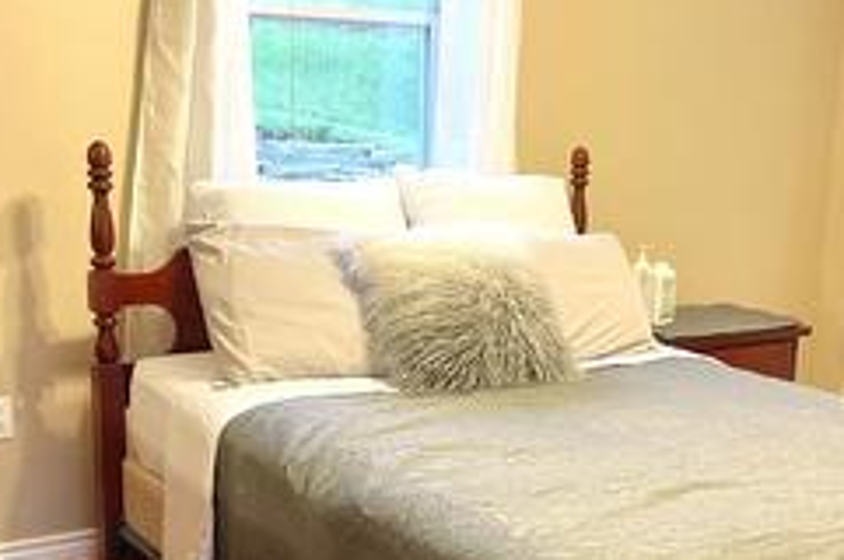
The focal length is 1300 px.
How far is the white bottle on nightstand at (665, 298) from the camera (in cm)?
416.8
